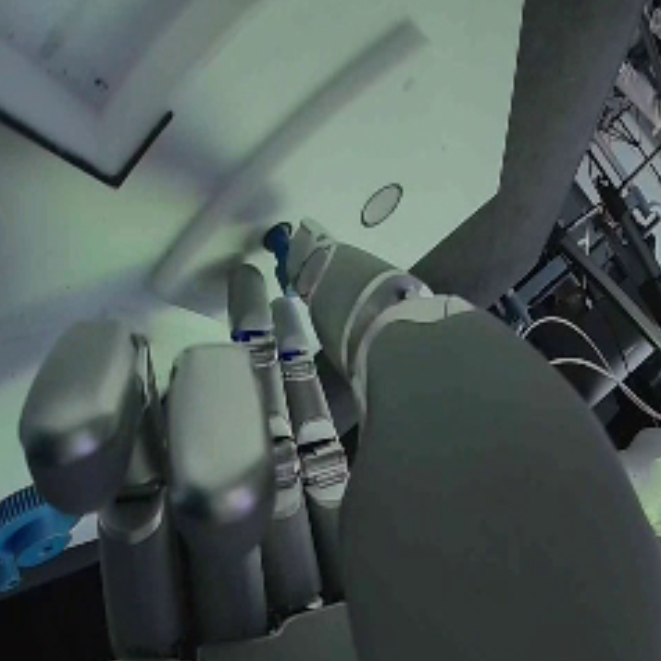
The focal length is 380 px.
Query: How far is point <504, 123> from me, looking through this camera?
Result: Around 18.3 centimeters.
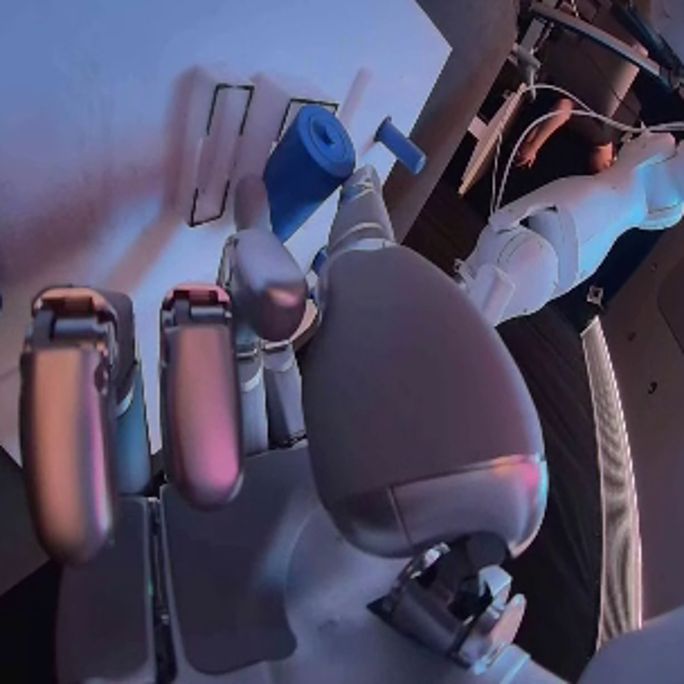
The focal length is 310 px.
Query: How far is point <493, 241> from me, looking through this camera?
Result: Around 34.5 centimeters.
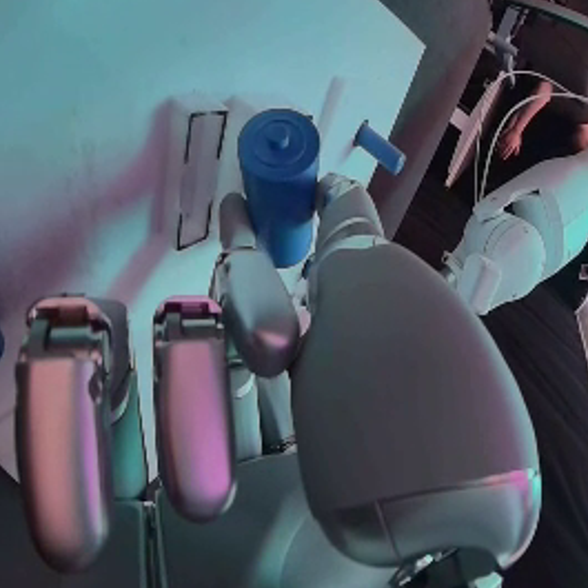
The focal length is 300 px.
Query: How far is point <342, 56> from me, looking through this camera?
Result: Around 16.9 centimeters.
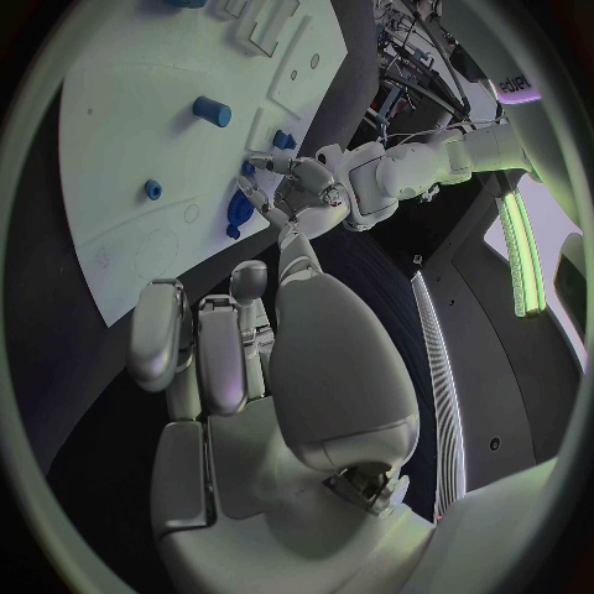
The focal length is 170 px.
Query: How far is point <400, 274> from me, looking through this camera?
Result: Around 260.1 centimeters.
